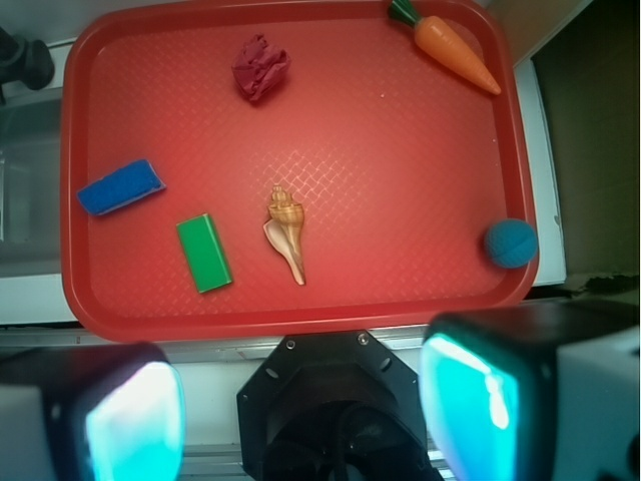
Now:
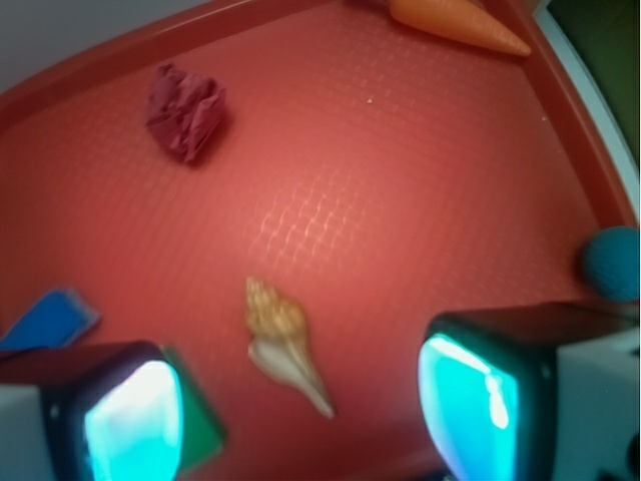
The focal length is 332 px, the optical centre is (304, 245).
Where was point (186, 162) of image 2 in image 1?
[250, 101]
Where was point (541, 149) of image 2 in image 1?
[484, 159]
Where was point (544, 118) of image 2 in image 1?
[494, 140]
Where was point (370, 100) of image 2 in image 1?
[382, 95]
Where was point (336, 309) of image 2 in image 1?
[322, 221]
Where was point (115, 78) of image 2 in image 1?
[213, 27]
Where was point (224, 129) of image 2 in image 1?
[281, 86]
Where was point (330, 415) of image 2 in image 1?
[300, 282]
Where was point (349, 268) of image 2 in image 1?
[337, 198]
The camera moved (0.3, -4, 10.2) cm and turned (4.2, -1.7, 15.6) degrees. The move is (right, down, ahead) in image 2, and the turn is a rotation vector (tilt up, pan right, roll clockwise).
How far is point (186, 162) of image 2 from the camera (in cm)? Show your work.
Same point in image 1: (250, 101)
Lens distortion: small
With the camera's turn undone = (250, 101) rotated by (-4.2, 1.7, -15.6) degrees = (229, 147)
Disparity in x = 229 − 186 = 43 px
Pixels from centre = 229 − 304 = -75 px
Depth = (focal length × move right − pixels from centre × move ahead) / disparity = (332 × 0.3 − (-75) × 10.2) / 43 = (99.6 − (-765)) / 43 = 864.6 / 43 = 20.1 cm
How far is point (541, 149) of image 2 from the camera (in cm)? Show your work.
Same point in image 1: (484, 159)
Lens distortion: too large to triangulate
Depth ≈ 19.5 cm
